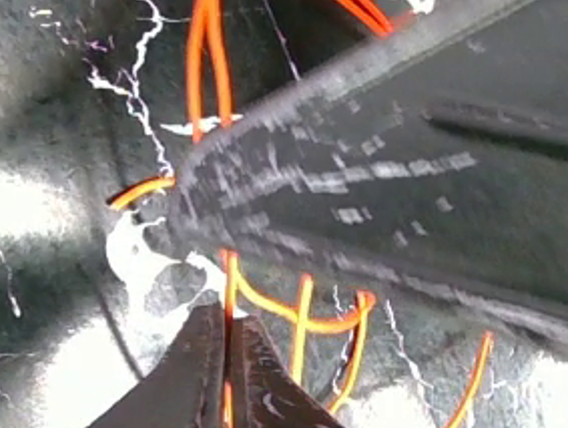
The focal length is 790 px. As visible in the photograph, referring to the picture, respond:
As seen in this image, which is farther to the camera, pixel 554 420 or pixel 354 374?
pixel 554 420

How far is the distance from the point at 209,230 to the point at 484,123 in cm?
3.7

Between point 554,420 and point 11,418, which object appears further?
point 554,420

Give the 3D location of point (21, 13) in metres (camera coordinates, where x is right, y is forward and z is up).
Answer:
(-0.053, 0.154, 0.040)

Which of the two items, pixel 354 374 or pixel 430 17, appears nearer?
pixel 430 17

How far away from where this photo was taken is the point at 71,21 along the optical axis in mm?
160

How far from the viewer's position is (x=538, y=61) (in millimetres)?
94

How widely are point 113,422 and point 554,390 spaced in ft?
0.681

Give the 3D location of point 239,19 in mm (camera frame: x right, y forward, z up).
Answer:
(-10, 182, 45)

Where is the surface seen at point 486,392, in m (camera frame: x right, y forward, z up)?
(0.063, 0.244, -0.055)

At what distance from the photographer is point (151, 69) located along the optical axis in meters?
0.171

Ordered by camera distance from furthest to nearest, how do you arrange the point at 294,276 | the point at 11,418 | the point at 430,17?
the point at 294,276 > the point at 11,418 > the point at 430,17

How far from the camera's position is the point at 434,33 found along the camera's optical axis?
0.095m

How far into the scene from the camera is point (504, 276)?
0.096 meters

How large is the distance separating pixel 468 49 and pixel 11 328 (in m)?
0.111

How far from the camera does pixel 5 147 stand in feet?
0.510

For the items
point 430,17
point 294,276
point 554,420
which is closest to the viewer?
point 430,17

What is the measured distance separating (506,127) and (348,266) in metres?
0.025

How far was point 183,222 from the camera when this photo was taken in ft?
0.342

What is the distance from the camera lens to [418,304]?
9.7 cm

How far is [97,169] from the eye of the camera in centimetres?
16.7
